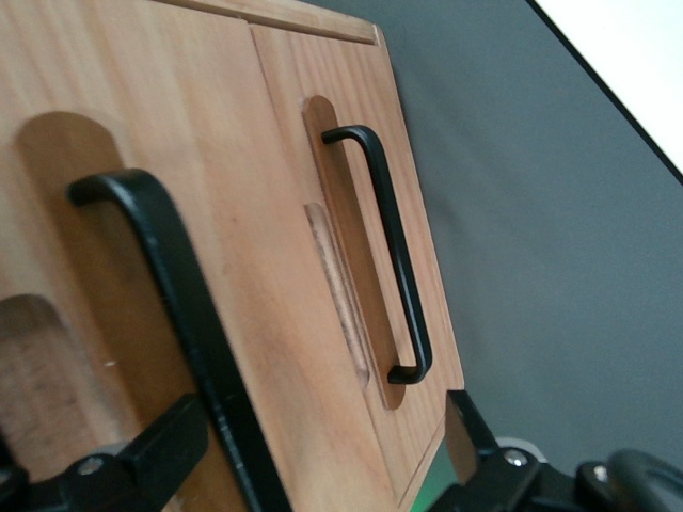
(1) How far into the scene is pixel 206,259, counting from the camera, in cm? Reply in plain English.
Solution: Looks like 16.8cm.
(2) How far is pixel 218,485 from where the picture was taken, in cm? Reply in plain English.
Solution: About 15.0cm.
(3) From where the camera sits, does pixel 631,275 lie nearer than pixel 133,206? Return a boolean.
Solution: False
